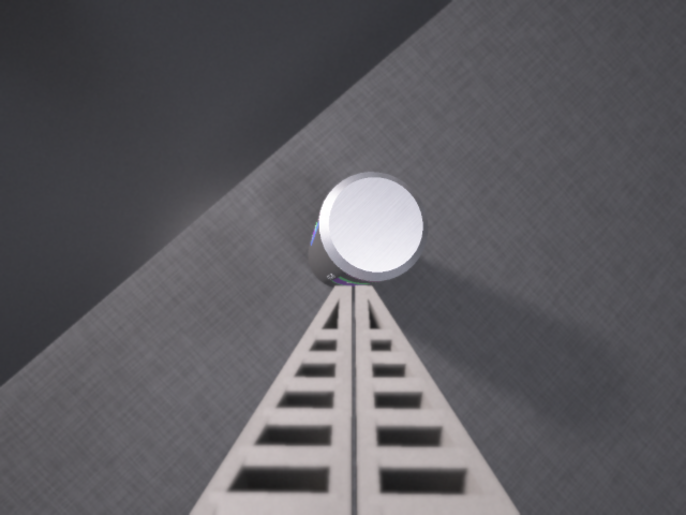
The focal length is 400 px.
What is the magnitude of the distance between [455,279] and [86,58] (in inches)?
49.52

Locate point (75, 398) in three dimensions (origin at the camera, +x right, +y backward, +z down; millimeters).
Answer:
(-190, -281, 100)

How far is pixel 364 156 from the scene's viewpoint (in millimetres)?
328

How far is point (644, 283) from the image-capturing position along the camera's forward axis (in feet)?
1.147

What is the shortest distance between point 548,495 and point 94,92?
4.340ft

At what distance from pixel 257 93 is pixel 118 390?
3.429 ft

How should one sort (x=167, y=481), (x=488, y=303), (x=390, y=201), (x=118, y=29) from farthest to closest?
(x=118, y=29)
(x=488, y=303)
(x=167, y=481)
(x=390, y=201)

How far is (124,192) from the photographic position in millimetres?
1077

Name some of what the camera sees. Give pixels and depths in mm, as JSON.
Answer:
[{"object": "can", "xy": [368, 231], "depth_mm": 184}]

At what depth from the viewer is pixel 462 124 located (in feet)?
1.125

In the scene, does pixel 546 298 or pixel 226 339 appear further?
pixel 546 298

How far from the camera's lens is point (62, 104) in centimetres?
108.1

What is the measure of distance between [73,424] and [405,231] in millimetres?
272

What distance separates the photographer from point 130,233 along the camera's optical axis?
3.503 ft

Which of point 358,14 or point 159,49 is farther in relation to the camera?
point 358,14

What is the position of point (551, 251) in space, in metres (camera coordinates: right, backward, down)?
(0.180, -0.341, -0.005)

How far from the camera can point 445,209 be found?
333 millimetres

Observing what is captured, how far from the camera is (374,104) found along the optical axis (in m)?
0.334
